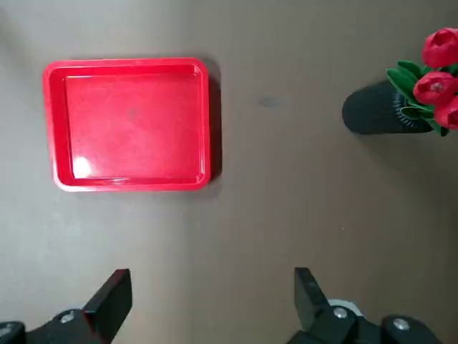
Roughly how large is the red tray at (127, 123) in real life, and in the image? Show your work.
Physical size ≈ 32.9 cm
Edge pixels: (47, 127), (208, 123)
Size in the image = √((208 - 47)² + (127 - 123)²) = 161 px
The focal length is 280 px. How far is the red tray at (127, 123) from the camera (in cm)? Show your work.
Distance from the camera = focal length · physical size / size in the image = 280 · 32.9 / 161 = 57.2 cm
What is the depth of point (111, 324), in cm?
11.7
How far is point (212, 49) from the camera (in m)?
0.566
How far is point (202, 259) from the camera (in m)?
0.624
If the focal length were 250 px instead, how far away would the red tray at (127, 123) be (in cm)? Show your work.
Distance from the camera = focal length · physical size / size in the image = 250 · 32.9 / 161 = 51.1 cm
